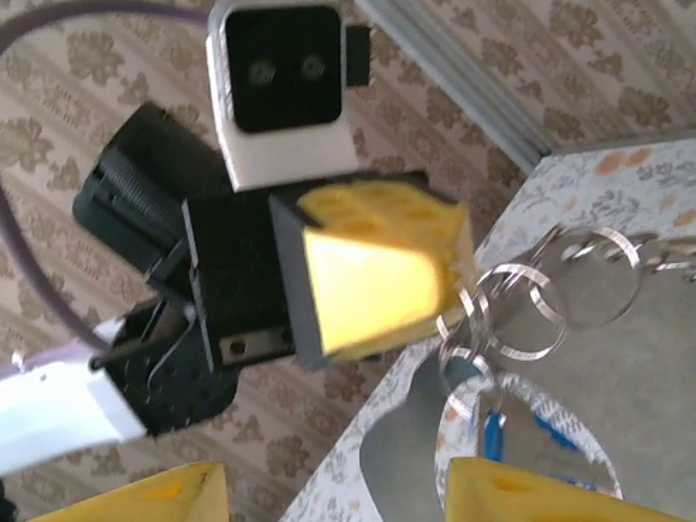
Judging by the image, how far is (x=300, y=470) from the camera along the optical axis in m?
0.83

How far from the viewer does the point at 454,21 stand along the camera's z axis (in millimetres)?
764

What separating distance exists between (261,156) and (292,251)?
47 millimetres

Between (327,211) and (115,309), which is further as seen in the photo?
(115,309)

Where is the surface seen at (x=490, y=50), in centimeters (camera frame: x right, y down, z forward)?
(19.4, -28.9, 76.9)

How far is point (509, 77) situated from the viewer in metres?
0.80

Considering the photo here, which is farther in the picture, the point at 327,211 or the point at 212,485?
the point at 327,211

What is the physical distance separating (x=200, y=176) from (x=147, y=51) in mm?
543

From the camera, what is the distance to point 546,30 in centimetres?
66.9

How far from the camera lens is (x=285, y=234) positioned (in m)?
0.17

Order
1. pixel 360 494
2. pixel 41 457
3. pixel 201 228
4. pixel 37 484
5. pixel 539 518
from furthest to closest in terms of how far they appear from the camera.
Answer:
pixel 37 484 > pixel 360 494 > pixel 41 457 > pixel 201 228 > pixel 539 518

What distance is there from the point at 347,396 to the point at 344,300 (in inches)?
28.58

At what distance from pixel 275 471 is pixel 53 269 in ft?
1.40

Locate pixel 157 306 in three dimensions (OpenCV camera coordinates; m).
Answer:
(-0.112, 0.027, 0.319)

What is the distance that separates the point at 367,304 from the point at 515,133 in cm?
79.2

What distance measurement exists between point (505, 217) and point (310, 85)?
0.66 meters

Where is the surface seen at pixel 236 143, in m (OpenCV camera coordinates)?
(-0.039, -0.041, 0.192)

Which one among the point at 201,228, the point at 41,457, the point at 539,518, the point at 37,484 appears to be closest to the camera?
the point at 539,518

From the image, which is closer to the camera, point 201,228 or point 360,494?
point 201,228

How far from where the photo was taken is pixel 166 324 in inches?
11.58

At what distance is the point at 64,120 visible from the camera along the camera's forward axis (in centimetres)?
68.6

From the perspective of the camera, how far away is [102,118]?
27.56 inches

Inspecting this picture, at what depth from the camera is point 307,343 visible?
16.7cm
